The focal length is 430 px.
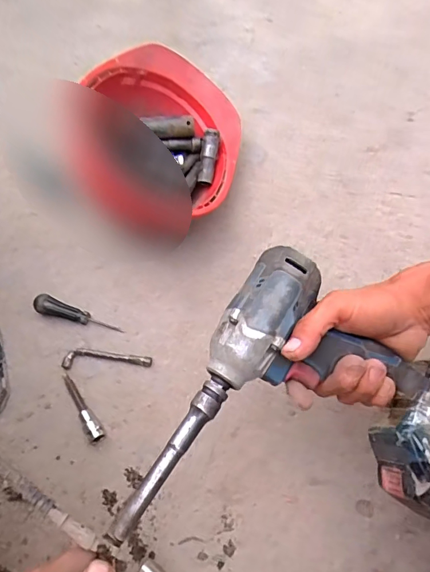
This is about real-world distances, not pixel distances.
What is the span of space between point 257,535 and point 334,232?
1.322 ft

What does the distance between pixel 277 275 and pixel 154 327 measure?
261mm

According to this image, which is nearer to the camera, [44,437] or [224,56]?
[44,437]

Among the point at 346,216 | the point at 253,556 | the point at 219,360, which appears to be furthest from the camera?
the point at 346,216

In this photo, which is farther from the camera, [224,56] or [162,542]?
[224,56]

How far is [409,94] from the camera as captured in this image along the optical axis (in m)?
0.72

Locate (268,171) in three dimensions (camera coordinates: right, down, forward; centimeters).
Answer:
(8.5, -18.1, 68.1)

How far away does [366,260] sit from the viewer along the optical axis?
0.61 m

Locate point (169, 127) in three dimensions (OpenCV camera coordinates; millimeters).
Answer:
(-65, -225, 612)

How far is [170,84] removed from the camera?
0.62 meters

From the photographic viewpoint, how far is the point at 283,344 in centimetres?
35.2

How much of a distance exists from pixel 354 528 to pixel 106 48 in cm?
87.7

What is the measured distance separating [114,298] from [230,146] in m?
0.27

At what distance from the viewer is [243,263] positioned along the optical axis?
2.003ft

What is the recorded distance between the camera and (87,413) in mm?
526

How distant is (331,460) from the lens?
0.51 meters

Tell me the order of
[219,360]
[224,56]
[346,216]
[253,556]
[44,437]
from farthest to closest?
[224,56], [346,216], [44,437], [253,556], [219,360]

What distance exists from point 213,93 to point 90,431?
1.628 ft

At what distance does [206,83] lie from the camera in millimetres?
633

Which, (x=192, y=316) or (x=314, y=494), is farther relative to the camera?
(x=192, y=316)

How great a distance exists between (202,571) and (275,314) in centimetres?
31.3

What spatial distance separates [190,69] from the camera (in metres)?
0.63

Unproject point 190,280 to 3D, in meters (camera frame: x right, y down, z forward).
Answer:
(-0.034, -0.008, 0.607)
